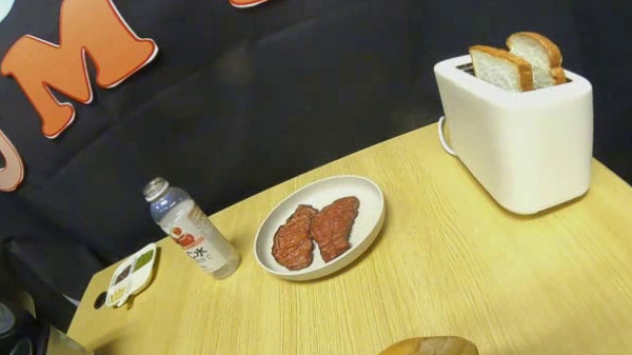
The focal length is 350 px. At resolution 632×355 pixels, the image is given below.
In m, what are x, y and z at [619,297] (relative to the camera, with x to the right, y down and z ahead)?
(0.257, 0.103, 0.181)

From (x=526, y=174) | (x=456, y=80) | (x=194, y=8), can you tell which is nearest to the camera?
(x=526, y=174)

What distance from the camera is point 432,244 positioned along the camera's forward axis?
0.348 meters

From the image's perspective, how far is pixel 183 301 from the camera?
46.6cm

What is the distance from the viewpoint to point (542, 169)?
0.869ft

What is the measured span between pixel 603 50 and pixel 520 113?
0.471m

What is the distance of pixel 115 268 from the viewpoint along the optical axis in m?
0.706

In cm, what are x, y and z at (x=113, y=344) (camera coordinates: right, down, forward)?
(-37.9, 31.2, 45.3)

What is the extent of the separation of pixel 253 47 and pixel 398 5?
9.87 inches

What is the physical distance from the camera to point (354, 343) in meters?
0.283

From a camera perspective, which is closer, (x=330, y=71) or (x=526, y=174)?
(x=526, y=174)

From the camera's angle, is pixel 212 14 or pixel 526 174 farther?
pixel 212 14

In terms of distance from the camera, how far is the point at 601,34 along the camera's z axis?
405mm

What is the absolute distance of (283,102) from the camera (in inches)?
23.00

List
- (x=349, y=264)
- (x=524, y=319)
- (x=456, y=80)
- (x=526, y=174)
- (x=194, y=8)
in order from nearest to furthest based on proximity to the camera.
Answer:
(x=524, y=319) < (x=526, y=174) < (x=456, y=80) < (x=349, y=264) < (x=194, y=8)

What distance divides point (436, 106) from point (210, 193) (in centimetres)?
48.5

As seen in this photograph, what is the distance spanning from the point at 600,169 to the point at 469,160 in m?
0.179

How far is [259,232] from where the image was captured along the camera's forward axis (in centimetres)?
47.8

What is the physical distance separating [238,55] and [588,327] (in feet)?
2.032

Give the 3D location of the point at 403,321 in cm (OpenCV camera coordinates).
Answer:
(8.1, 15.1, 27.9)

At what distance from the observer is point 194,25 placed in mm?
495

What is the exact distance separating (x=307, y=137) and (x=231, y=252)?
0.906 ft
